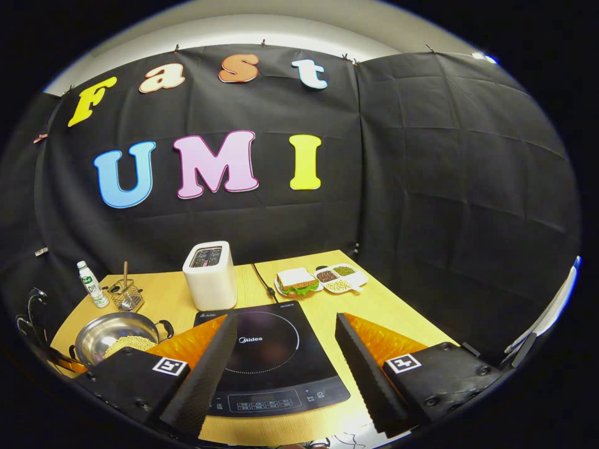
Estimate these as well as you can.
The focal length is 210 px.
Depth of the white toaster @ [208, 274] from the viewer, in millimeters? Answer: Maybe 463 mm.
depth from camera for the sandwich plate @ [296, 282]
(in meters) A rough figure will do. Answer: The sandwich plate @ [296, 282] sits about 0.58 m away.
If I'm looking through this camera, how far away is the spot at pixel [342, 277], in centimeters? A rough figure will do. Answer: 63 cm or so.
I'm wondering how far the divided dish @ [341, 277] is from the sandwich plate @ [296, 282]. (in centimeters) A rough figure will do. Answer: Straight line: 16 cm.
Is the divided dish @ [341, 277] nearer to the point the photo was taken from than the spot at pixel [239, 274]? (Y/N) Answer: Y
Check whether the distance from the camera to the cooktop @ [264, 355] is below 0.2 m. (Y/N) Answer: N
